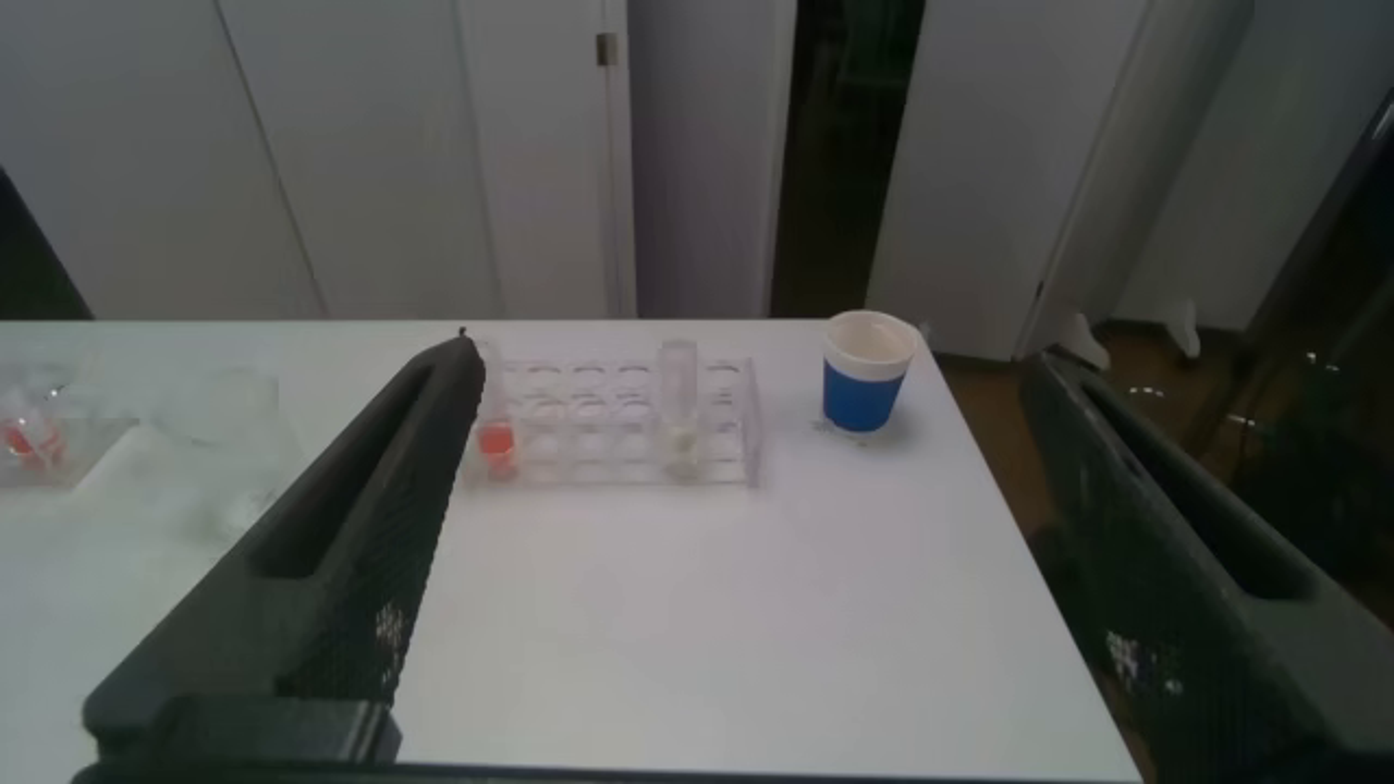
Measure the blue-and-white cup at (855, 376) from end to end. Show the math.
Actual size ≈ 10.0 cm
Edge pixels: (836, 424), (881, 315)
Apparent size = √((881 − 836)² + (424 − 315)²) = 118 px
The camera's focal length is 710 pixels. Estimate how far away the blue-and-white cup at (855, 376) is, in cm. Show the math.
Distance from the camera = focal length × actual size / apparent size = 710 × 10.0 / 118 = 60.2 cm
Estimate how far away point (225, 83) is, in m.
1.27
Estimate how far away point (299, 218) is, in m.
1.46
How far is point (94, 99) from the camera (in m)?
1.21
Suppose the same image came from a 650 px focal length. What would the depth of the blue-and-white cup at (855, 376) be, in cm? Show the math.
Distance from the camera = focal length × actual size / apparent size = 650 × 10.0 / 118 = 55.1 cm
